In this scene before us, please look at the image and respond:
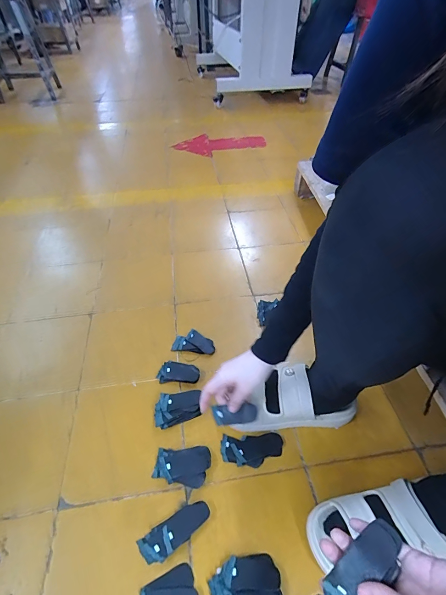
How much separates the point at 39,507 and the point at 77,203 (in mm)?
886

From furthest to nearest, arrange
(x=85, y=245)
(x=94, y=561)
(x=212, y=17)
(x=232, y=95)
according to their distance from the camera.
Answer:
(x=212, y=17) → (x=232, y=95) → (x=85, y=245) → (x=94, y=561)

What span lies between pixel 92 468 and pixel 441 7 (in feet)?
2.109

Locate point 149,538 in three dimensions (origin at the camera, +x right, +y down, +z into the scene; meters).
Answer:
(-0.105, 0.344, 0.434)

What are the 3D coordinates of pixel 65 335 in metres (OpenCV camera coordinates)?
(-0.355, 0.085, 0.685)

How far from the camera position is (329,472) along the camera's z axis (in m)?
0.507

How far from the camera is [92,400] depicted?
58.5 cm

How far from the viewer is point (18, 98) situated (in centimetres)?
187.9

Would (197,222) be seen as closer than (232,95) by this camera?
Yes

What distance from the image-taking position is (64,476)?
493 mm

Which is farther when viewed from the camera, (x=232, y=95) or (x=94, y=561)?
(x=232, y=95)

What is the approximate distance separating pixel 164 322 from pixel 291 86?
167.0 cm

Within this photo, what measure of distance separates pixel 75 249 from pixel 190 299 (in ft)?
1.337

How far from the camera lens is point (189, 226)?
950 millimetres

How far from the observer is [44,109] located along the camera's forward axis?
1954 millimetres

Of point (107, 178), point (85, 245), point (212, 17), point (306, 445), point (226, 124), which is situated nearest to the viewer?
point (306, 445)

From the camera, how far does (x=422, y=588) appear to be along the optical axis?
0.259 metres

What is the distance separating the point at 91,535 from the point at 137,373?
262 mm

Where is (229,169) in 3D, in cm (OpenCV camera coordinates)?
(2.5, -52.2, 123.5)

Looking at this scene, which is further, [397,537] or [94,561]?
[94,561]

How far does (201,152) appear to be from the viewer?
1.371 m

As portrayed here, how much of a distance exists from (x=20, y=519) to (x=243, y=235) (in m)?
0.804

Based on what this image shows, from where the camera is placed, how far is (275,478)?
498 mm
